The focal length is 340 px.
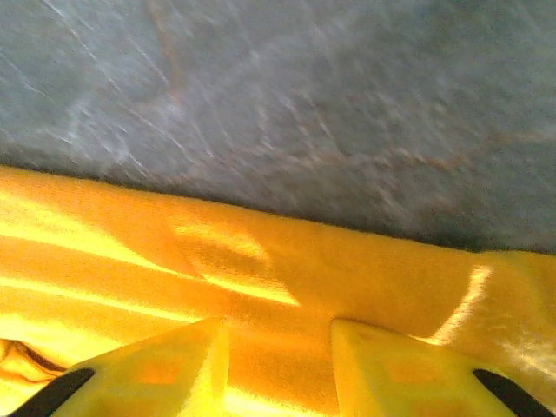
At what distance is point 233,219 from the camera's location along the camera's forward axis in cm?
7.9

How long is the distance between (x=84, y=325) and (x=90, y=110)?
86 mm

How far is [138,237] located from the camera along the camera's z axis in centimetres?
8.9

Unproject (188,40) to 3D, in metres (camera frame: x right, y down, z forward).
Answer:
(-0.017, -0.030, 0.061)

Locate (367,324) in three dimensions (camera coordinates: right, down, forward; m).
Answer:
(0.021, 0.029, 0.083)

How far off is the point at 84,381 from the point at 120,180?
0.157 ft

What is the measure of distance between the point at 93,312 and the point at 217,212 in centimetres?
7.3

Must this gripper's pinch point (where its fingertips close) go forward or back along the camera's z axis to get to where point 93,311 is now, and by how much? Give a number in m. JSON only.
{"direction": "forward", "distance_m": 0.025}

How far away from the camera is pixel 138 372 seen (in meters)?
0.066

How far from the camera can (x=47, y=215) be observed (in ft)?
0.313

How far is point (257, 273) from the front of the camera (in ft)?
0.271

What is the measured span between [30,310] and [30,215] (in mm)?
55

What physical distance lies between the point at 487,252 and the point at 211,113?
6.1 centimetres

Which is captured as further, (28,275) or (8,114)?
(28,275)

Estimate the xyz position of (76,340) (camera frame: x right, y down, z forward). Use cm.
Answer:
(-8.1, 5.3, 13.3)

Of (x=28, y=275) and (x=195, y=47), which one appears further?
(x=28, y=275)

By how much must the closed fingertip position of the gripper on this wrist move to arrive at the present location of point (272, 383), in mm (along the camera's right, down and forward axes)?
(-3, 19, 9)

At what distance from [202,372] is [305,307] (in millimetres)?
30

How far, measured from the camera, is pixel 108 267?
103mm

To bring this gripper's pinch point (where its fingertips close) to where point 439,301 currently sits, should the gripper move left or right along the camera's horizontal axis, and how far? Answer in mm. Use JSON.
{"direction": "right", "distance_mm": 32}

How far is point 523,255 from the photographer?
63mm

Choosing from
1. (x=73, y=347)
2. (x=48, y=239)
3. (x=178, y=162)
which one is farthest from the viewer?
(x=73, y=347)

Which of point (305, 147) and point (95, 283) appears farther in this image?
point (95, 283)

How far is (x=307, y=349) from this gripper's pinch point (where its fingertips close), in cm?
0.8

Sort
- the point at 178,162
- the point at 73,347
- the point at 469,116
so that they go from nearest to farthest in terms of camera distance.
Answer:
1. the point at 469,116
2. the point at 178,162
3. the point at 73,347

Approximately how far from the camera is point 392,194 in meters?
0.065

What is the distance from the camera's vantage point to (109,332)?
0.122 m
